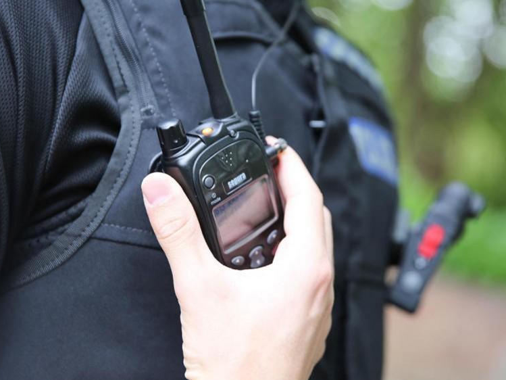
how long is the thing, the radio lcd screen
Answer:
~4.3 cm
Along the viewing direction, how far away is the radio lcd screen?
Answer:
~55.4 cm
